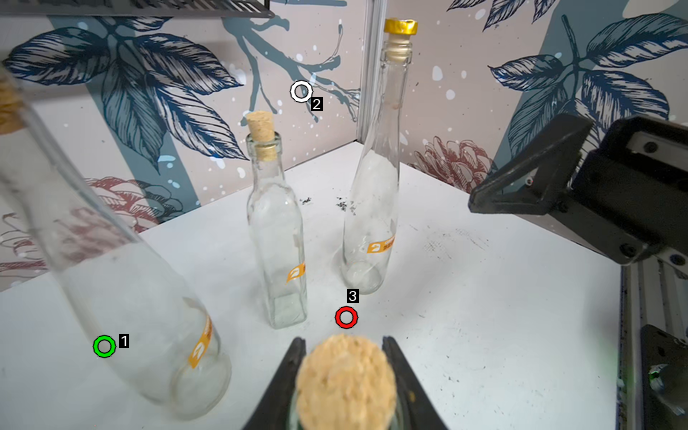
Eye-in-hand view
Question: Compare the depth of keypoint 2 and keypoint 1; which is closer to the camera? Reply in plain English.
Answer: That would be keypoint 1.

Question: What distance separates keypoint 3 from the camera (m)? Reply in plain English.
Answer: 0.366 m from the camera.

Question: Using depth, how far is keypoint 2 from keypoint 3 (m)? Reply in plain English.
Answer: Just about 0.542 m.

